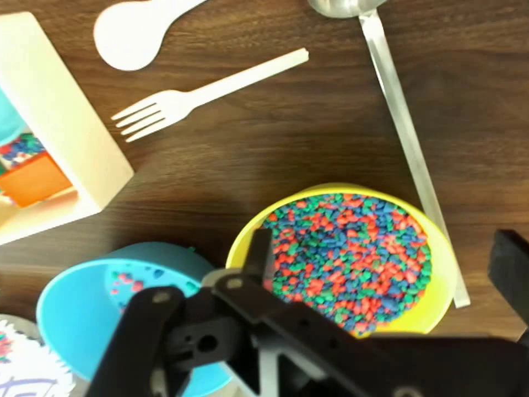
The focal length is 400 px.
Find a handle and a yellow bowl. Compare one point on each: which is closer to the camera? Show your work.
Handle: at (229, 84), depth ≈ 29.4 cm
Yellow bowl: at (418, 320), depth ≈ 33.2 cm
Compare the depths: 29.4 < 33.2
Closer to the camera: handle
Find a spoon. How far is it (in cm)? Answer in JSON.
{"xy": [371, 25], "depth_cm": 27.3}
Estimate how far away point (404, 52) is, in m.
0.285
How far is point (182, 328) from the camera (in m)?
0.104
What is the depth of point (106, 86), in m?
0.306
